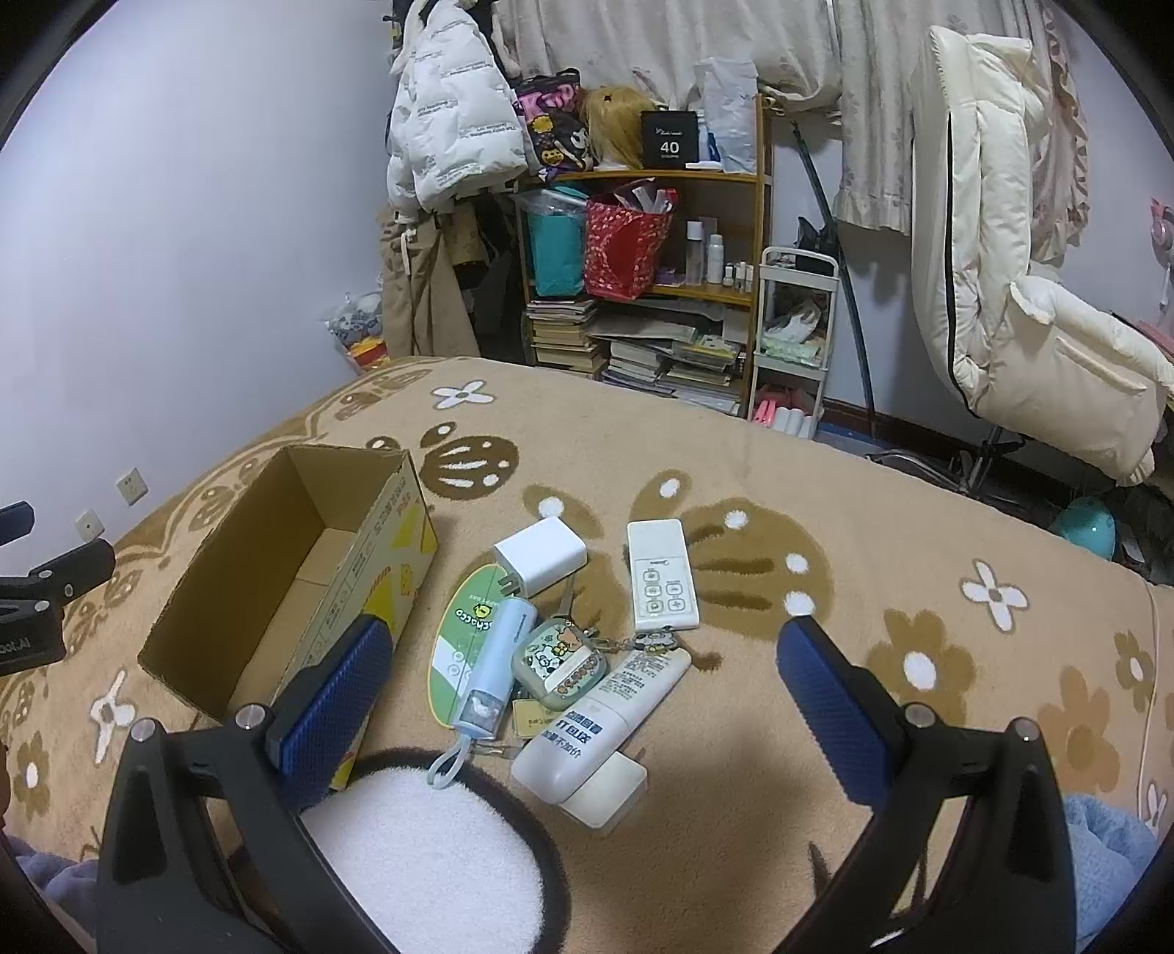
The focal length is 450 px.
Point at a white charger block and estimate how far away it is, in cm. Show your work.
Pixel: (541, 563)
Endpoints: (526, 528), (557, 583)
Span in the image = √((557 − 526)² + (583 − 528)²) = 63 px
Real span ≈ 5.4 cm
Distance = focal length × real span / span in the image = 450 × 5.4 / 63 = 38.6 cm
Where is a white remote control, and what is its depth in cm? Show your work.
Pixel: (662, 577)
Endpoints: (630, 578), (691, 572)
Span in the image = √((691 − 630)² + (578 − 572)²) = 61 px
Real span ≈ 4.9 cm
Distance = focal length × real span / span in the image = 450 × 4.9 / 61 = 36.1 cm
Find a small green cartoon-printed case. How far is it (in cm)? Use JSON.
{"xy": [559, 664], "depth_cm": 27.5}
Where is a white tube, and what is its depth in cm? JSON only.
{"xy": [604, 722], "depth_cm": 24.0}
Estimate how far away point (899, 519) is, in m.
0.390
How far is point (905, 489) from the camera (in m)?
0.428
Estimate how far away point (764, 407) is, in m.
1.171
